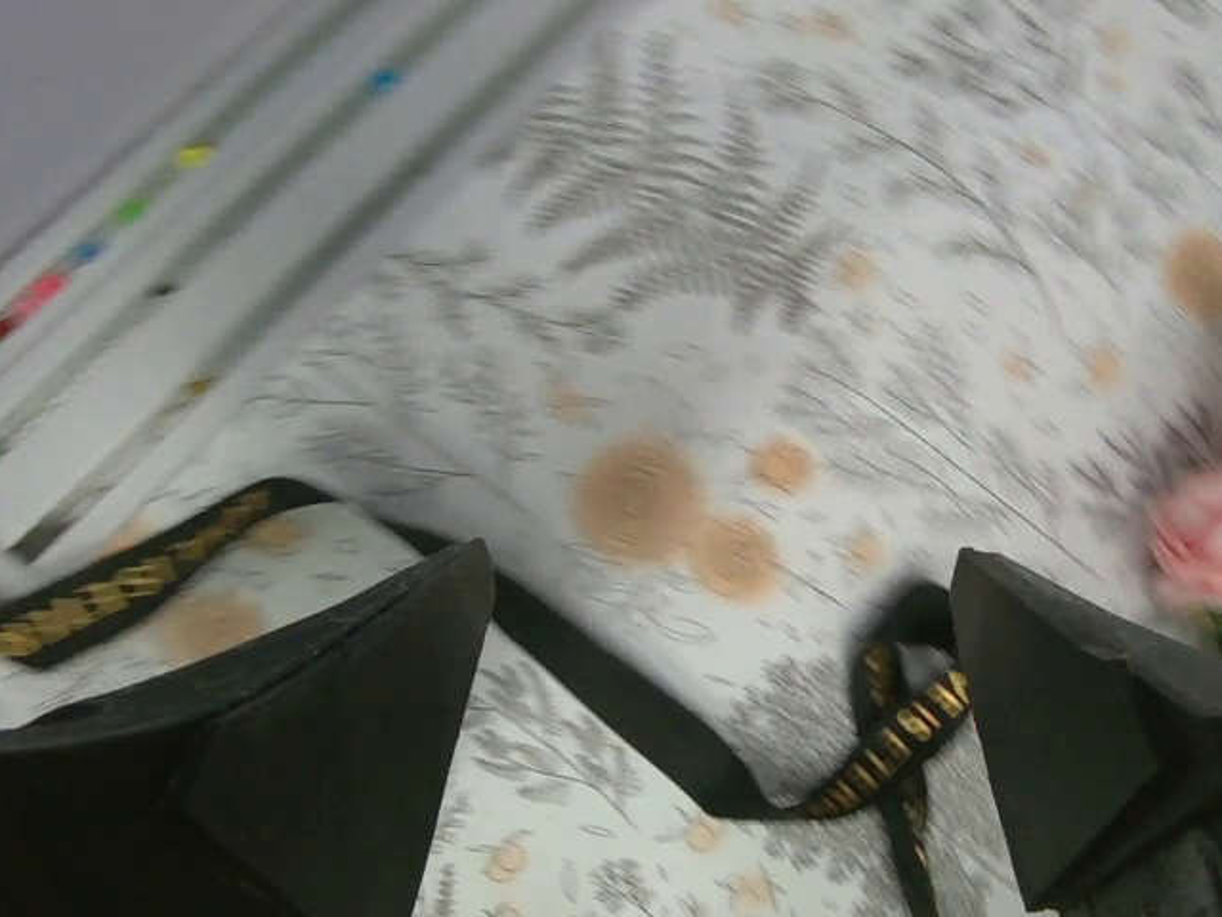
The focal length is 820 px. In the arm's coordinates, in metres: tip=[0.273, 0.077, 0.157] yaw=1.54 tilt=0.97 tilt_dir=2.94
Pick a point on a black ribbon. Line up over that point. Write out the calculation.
Black ribbon: pixel (58, 621)
Where the gripper would land: (623, 552)
Gap right in the picture: about -0.171 m
Gap up in the picture: about -0.021 m
Picture right, in the arm's axes = (cos(yaw), sin(yaw)) = (cos(1.54), sin(1.54)) = (0.031, 1.000)
Picture up, in the arm's axes = (-sin(yaw), cos(yaw)) = (-1.000, 0.031)
Move = gap right * picture right + gap up * picture up = -0.171 * (0.031, 1.000) + (-0.021) * (-1.000, 0.031) = (0.016, -0.172) m
Goal = tip + move = (0.273, 0.077) + (0.016, -0.172) = (0.289, -0.095) m
Distance to move = sqrt(0.016^2 + (-0.172)^2) = 0.173 m
Lined up already (within 0.02 m)? 0.173 >= 0.02, so no
